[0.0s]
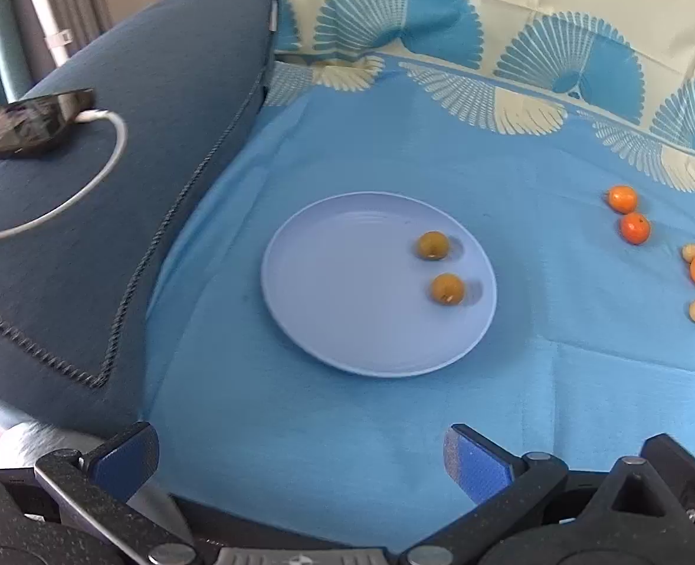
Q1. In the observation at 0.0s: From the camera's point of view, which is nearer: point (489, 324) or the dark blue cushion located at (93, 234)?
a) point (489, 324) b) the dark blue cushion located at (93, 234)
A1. b

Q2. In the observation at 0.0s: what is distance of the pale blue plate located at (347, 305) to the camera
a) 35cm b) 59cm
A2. a

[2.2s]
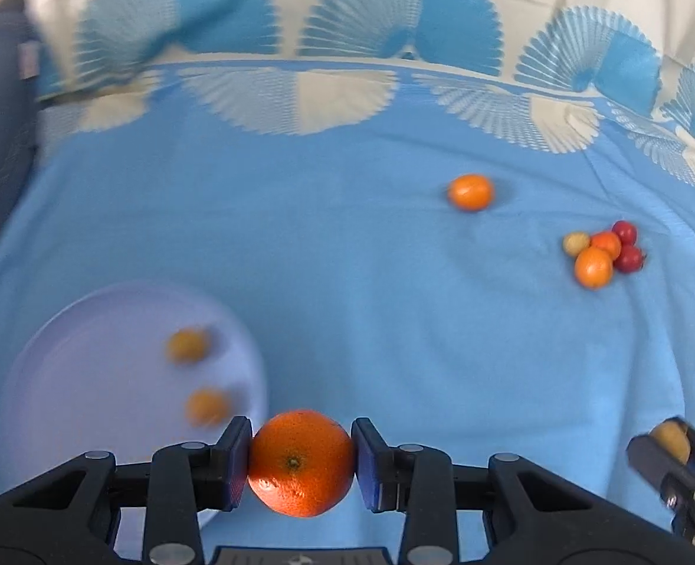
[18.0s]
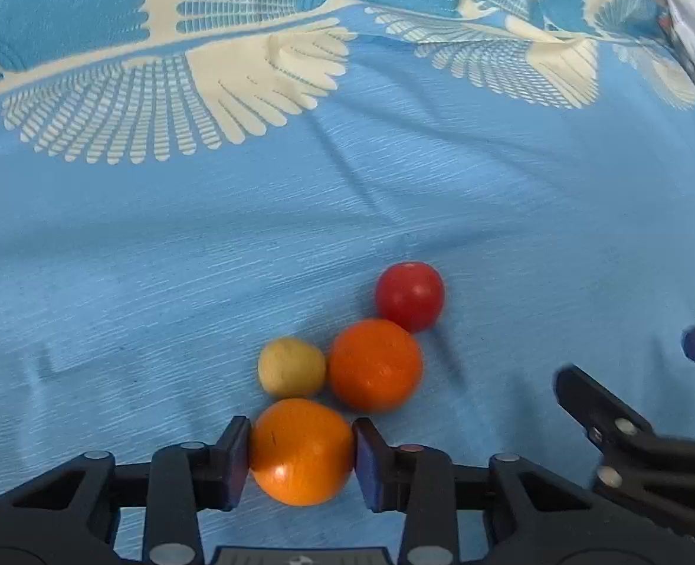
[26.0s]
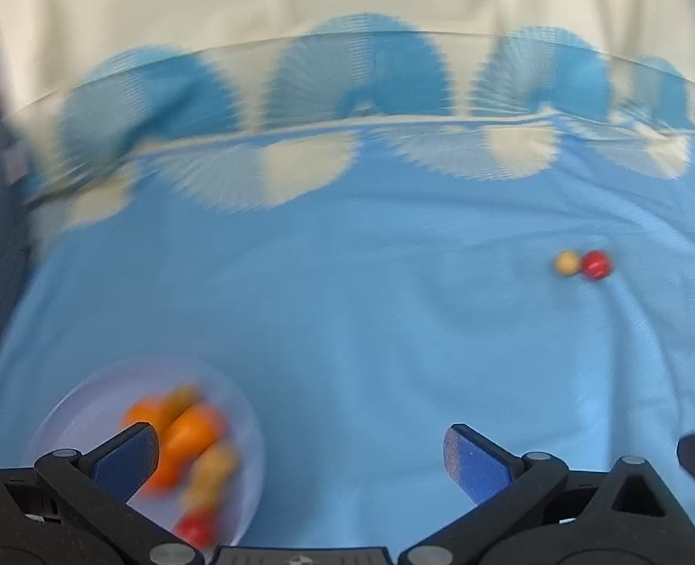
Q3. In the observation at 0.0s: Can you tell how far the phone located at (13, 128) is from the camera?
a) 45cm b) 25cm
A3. b

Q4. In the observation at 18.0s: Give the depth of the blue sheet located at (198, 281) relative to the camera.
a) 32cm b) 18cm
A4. b

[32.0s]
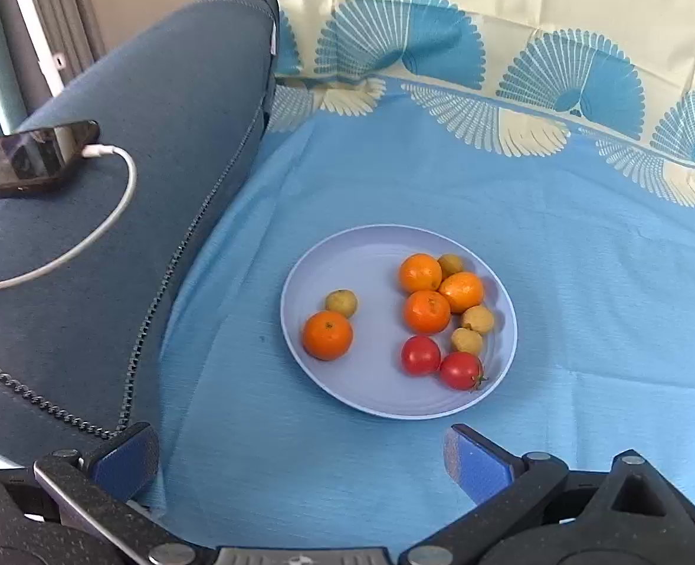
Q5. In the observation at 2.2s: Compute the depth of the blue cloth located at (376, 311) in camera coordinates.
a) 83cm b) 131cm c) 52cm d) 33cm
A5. d

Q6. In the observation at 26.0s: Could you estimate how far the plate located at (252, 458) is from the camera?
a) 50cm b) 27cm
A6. b

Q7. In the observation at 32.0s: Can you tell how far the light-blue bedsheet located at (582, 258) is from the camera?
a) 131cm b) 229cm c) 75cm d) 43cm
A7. d

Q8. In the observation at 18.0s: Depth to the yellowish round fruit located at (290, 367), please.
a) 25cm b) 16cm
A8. b

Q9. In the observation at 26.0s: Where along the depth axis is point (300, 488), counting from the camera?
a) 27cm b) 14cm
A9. a

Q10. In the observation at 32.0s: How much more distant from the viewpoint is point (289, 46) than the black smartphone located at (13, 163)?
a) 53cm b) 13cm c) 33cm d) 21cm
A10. c

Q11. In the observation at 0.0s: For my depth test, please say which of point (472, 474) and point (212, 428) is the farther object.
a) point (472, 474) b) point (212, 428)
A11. b

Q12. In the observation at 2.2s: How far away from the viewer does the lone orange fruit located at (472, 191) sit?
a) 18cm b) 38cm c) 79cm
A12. b

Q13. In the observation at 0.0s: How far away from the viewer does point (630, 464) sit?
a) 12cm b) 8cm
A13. b

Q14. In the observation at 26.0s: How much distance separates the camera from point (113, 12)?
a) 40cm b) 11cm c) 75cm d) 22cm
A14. a

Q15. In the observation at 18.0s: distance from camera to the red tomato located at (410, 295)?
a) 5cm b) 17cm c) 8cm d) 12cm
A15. b

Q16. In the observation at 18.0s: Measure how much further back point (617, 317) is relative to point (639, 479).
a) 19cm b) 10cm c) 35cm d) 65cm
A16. b

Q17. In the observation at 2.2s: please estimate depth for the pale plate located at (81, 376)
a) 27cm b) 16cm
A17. a

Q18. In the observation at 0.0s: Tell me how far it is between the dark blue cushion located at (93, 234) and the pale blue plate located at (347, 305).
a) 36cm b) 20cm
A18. b

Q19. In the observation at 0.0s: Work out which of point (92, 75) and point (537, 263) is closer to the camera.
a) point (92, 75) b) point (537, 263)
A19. a

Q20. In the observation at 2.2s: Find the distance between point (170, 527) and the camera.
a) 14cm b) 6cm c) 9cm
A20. b

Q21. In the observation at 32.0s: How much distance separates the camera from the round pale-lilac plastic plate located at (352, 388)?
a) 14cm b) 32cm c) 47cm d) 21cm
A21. b

